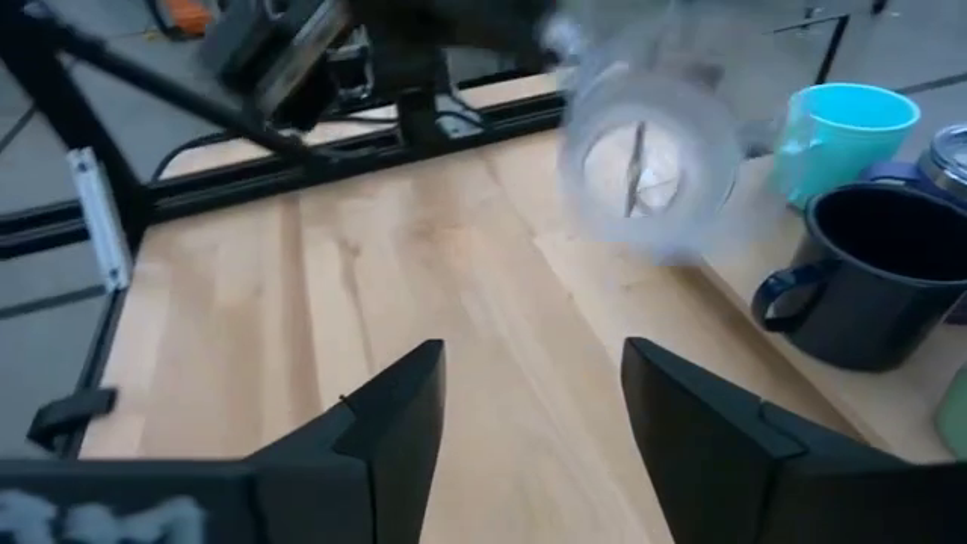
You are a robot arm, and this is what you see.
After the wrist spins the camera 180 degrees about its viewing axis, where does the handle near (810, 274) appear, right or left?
Left
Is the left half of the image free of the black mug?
Yes
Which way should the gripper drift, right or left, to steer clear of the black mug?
Left
